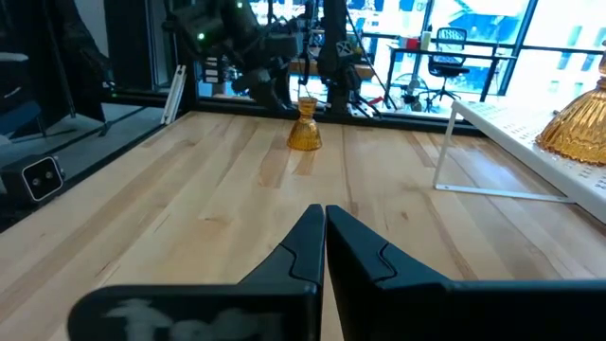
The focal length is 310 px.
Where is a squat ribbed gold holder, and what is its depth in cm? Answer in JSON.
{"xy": [304, 138], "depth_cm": 58.3}
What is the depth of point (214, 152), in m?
0.55
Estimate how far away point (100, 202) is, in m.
0.39
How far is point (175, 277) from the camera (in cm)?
28.9
